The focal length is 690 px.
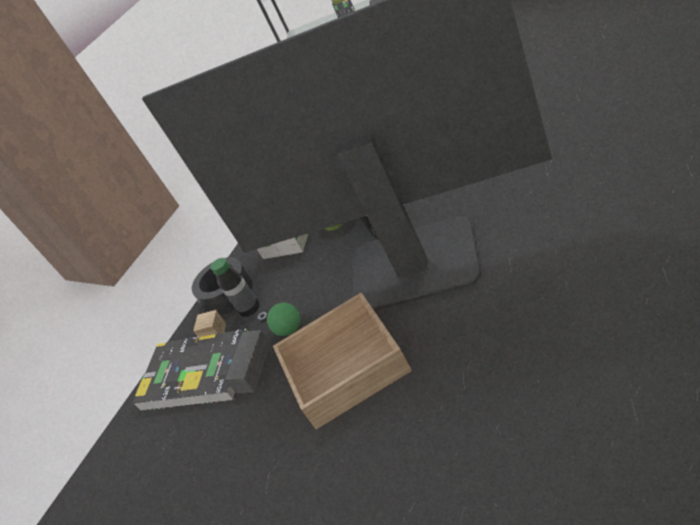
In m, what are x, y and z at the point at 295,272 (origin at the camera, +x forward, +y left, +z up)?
(1.311, 0.103, -0.020)

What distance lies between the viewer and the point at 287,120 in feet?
3.29

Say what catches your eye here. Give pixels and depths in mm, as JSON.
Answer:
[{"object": "monitor", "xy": [367, 128], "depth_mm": 1011}, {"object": "bottle", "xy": [235, 288], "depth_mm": 1228}, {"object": "book", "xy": [189, 372], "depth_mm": 1191}, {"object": "ball", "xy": [283, 319], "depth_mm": 1159}]

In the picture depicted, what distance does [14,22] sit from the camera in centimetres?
251.4

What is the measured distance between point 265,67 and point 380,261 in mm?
424

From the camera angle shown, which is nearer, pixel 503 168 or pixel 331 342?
pixel 503 168

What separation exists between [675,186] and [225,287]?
75.6cm

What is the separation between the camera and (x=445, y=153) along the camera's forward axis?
1.04m

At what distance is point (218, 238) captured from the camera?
9.592 feet

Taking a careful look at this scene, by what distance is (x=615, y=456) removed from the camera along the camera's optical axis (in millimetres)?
838

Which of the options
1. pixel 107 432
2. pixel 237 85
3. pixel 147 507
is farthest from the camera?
pixel 107 432

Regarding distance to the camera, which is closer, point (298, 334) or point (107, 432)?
point (298, 334)

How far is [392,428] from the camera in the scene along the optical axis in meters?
0.98

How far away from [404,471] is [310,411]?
0.534 feet

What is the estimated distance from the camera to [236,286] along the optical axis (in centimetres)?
122.8

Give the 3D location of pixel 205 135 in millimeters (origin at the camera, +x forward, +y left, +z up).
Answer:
(1020, 217, 191)

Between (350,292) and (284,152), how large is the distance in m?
0.30

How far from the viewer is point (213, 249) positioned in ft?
9.45
